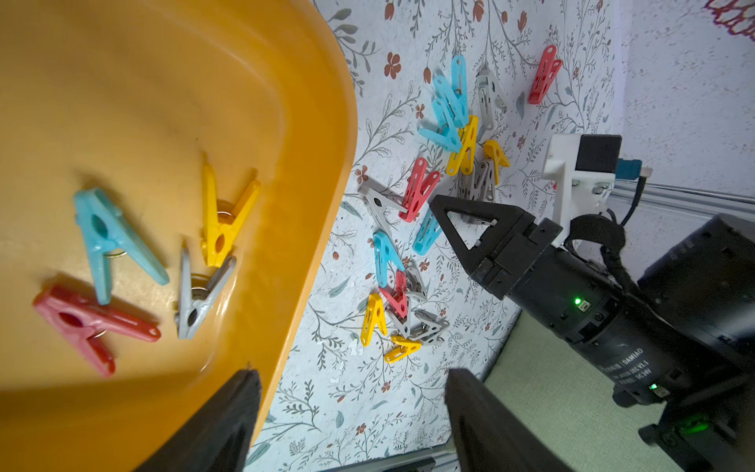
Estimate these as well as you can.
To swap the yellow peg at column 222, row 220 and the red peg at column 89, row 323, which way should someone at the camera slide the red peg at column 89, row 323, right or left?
right

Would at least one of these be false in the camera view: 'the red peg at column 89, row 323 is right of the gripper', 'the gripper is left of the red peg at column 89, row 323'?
yes

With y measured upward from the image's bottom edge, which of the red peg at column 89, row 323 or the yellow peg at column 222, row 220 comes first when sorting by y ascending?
the red peg

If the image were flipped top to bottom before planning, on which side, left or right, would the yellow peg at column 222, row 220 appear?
left

